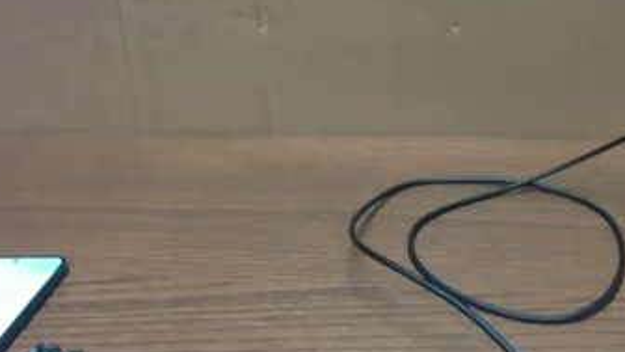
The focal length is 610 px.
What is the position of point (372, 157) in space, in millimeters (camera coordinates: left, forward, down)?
(-61, 589, -18)

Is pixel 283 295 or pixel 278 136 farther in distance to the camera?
pixel 278 136

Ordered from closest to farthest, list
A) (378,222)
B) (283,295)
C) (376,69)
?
1. (283,295)
2. (378,222)
3. (376,69)

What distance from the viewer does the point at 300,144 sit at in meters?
0.629

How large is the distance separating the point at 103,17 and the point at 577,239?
0.506 metres

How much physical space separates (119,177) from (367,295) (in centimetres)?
29.7

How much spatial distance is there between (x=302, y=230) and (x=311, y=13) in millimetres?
231

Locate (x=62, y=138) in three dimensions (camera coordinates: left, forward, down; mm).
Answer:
(269, 688, -41)

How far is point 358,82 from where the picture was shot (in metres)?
0.615

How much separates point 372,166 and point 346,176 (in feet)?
0.097

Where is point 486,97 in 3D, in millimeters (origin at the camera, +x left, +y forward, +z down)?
(-177, 595, -79)

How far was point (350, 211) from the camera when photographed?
50.1 centimetres

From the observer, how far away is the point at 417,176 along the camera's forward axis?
55.0 centimetres

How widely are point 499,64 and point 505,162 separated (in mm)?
100

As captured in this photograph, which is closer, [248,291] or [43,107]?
[248,291]

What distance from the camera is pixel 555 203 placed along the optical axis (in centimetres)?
48.6

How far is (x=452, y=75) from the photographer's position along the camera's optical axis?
1.943ft

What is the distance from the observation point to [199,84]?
652mm

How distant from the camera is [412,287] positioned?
40.5cm

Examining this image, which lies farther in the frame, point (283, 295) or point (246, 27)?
point (246, 27)

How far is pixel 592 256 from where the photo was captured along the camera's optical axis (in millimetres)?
419

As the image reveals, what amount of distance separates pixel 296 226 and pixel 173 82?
25.5 cm

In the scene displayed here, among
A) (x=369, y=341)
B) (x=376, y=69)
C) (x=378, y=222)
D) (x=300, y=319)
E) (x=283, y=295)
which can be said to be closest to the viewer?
(x=369, y=341)
